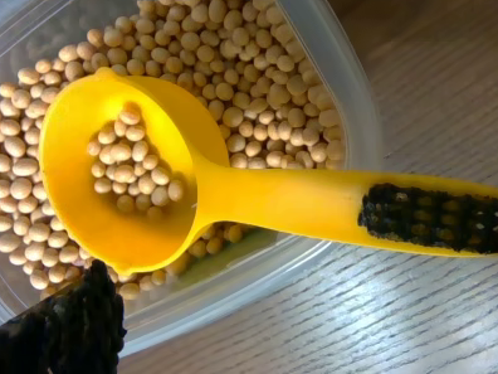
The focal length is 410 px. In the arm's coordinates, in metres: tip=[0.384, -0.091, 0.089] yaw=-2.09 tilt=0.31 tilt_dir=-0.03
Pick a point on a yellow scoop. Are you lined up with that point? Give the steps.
Yellow scoop: pixel (123, 178)
Spot straight below the gripper: (321, 244)
Offset right in the picture ~ -0.080 m
Offset up in the picture ~ 0.012 m
Picture right, in the arm's axes = (cos(yaw), sin(yaw)) = (cos(-2.09), sin(-2.09)) = (-0.496, -0.868)
Picture up, in the arm's axes = (-sin(yaw), cos(yaw)) = (0.868, -0.496)
Move = offset right * picture right + offset up * picture up = -0.080 * (-0.496, -0.868) + 0.012 * (0.868, -0.496) = (0.050, 0.063) m
Goal = tip + move = (0.384, -0.091) + (0.050, 0.063) = (0.434, -0.028) m
Length of the move = sqrt(0.050**2 + 0.063**2) = 0.080 m
Lined up (within 0.02 m)? 0.080 >= 0.02, so no
